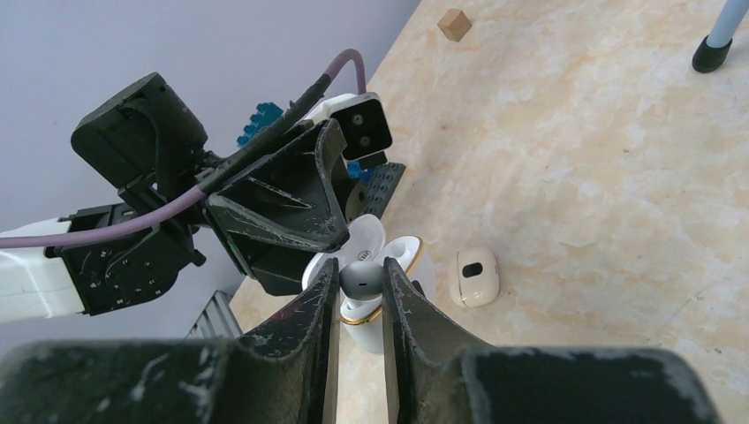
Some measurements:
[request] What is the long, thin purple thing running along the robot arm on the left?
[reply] It is a cable.
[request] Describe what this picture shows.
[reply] A wrist camera looks past two dark gripper fingers at white gold-rimmed items on a beige marbled surface, with another black robot gripper reaching in from the left and a small brown block farther away.
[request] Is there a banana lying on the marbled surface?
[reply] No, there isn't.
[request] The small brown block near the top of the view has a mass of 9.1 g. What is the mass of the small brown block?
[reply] The small brown block has a mass of 9.1 g.
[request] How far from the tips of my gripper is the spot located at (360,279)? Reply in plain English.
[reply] From the end effector fingertips to the spot located at (360,279) it is 1.0 centimetres.
